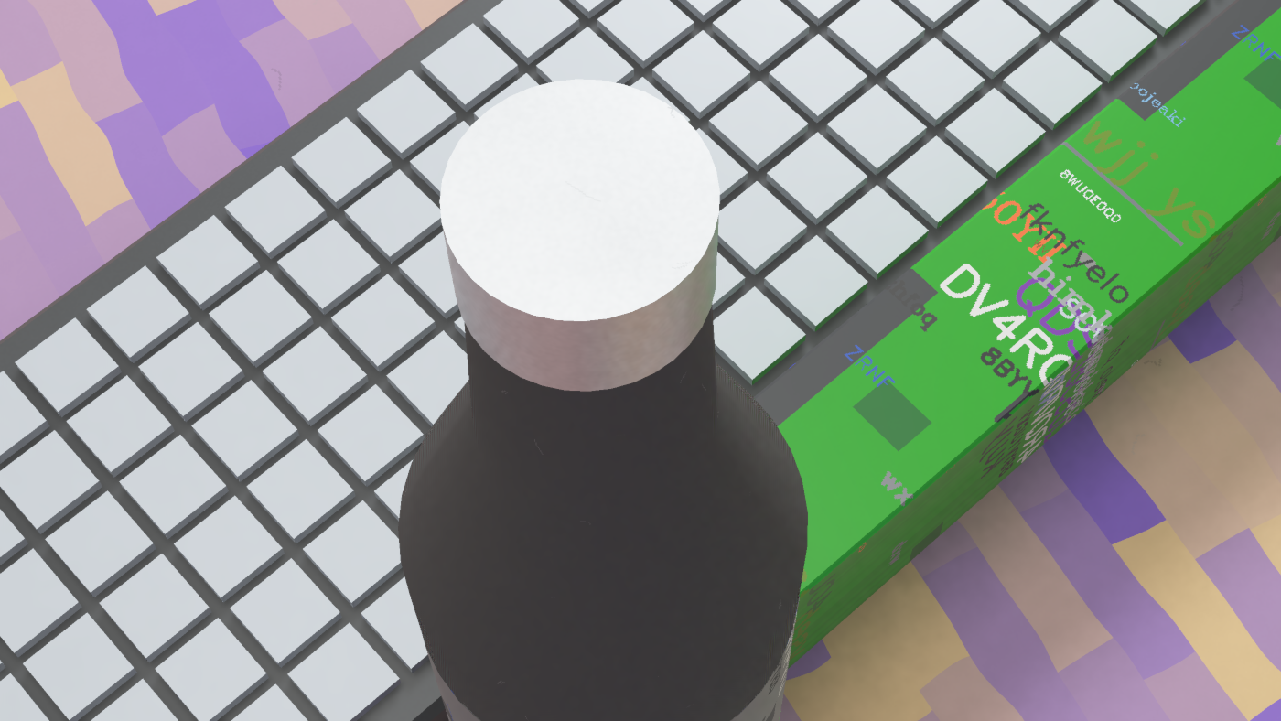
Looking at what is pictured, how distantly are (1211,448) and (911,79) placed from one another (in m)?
0.107

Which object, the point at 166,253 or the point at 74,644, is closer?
the point at 74,644

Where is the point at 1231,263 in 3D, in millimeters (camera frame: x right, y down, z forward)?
(131, -21, 470)

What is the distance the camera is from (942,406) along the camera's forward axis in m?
0.421

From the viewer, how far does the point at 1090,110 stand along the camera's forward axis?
1.599 feet

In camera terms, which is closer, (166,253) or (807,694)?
(807,694)

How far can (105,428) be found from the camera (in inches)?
17.77

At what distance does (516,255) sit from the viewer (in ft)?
0.736

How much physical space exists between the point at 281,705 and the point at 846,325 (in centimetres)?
13.7

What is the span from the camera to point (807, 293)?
0.464 metres

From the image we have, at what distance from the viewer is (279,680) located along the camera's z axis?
430mm

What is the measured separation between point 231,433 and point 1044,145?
19.3 cm

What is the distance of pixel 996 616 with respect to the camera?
44.9 cm

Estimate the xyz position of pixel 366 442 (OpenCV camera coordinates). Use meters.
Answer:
(-0.058, 0.017, 0.449)

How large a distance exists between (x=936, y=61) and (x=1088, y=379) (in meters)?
0.088

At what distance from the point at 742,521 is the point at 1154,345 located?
0.215 metres

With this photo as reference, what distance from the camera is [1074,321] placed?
42.9 cm

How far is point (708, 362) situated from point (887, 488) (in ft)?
0.547

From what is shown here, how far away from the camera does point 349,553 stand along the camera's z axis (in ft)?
1.438

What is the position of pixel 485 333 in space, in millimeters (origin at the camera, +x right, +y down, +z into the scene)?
(-17, -3, 233)

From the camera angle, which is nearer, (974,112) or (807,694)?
(807,694)
